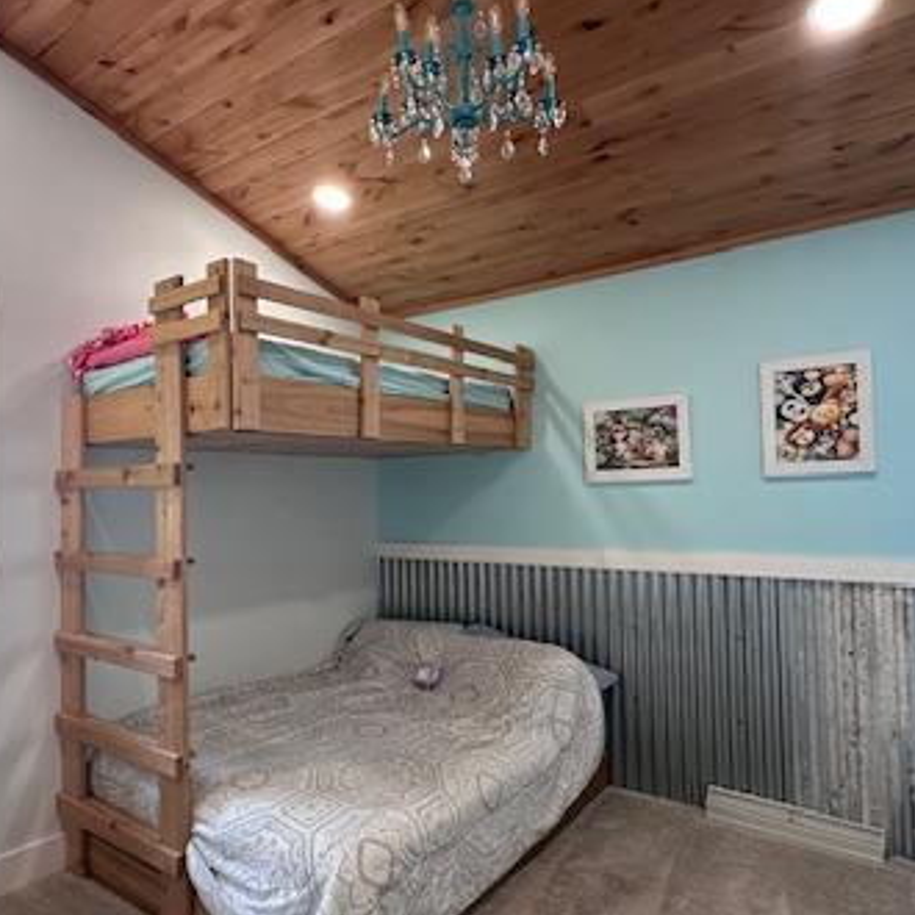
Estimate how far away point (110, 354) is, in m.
2.653
